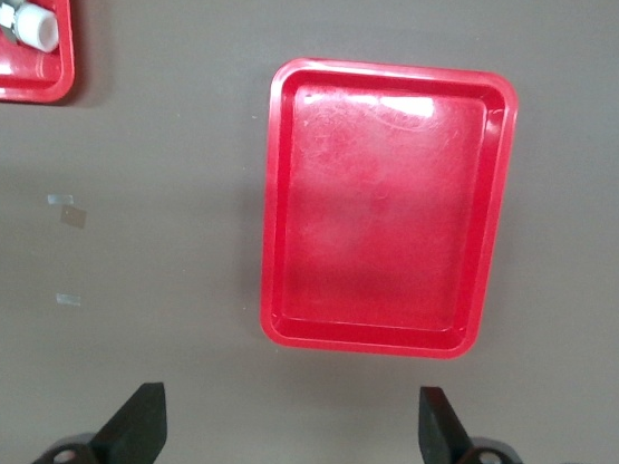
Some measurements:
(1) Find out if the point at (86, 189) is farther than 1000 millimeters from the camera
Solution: no
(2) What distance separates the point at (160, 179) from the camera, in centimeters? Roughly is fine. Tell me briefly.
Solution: Looking through the camera, the point at (160, 179) is about 52 centimeters away.
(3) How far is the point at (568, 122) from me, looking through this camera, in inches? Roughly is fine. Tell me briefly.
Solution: The distance from the camera to the point at (568, 122) is 19 inches.
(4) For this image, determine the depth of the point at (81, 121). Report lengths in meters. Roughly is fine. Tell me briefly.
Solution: Seen from the camera, the point at (81, 121) lies at a depth of 0.51 meters.
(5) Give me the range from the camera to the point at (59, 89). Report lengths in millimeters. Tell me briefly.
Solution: The distance between the lens and the point at (59, 89) is 472 millimeters.
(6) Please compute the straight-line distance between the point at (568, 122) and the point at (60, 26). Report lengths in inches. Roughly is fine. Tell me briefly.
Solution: The point at (568, 122) and the point at (60, 26) are 22 inches apart.
